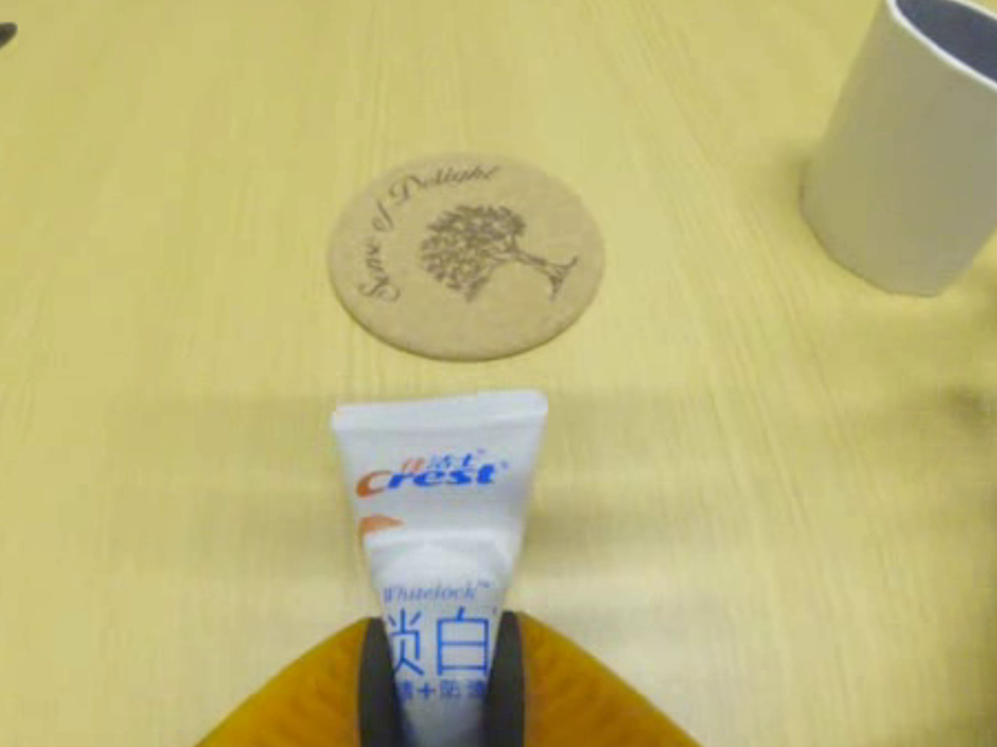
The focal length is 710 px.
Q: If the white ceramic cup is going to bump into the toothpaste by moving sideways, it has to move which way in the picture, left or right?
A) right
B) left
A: B
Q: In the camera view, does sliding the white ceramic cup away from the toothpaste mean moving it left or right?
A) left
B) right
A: B
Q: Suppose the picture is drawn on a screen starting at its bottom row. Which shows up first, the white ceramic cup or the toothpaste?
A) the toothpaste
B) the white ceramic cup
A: A
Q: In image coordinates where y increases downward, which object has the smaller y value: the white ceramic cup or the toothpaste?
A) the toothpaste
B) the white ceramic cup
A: B
